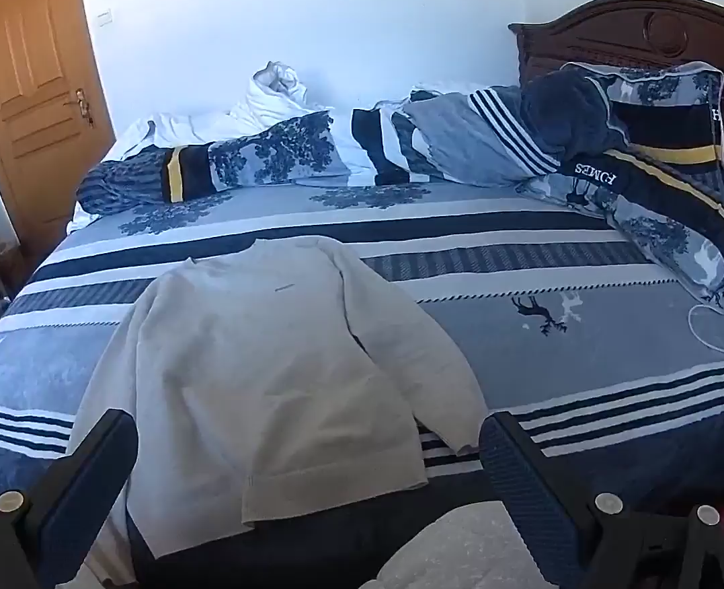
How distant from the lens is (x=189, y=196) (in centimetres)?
119.4

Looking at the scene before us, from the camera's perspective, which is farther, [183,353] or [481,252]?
[481,252]

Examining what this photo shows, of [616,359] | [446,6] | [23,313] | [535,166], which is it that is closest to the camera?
[616,359]

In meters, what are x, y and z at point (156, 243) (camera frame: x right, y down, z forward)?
(-0.527, -0.133, 0.970)

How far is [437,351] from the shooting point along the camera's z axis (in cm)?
56.4

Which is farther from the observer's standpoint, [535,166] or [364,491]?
[535,166]

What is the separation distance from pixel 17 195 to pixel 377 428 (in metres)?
2.814

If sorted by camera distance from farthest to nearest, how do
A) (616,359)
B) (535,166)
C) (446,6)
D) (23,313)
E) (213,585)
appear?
(446,6)
(535,166)
(23,313)
(616,359)
(213,585)

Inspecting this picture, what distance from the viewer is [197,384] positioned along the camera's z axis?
0.519 metres

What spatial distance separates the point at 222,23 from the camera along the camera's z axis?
1684mm

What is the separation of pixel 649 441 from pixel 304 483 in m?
0.442

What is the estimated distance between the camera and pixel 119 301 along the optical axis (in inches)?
29.86

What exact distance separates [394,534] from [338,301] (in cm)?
37.5

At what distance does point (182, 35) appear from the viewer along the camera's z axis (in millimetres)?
1675

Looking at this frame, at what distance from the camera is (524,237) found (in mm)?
845

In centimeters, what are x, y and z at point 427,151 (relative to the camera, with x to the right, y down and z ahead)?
(18.2, -38.2, 105.9)

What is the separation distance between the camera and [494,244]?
829 millimetres

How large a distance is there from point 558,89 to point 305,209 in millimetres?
715

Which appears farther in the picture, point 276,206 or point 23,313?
point 276,206

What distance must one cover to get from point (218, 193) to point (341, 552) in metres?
1.101

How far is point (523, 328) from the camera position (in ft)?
2.018

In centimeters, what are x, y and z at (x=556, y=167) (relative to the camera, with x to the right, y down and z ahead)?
(52.6, -32.9, 97.6)

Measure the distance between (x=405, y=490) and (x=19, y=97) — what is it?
107.78 inches
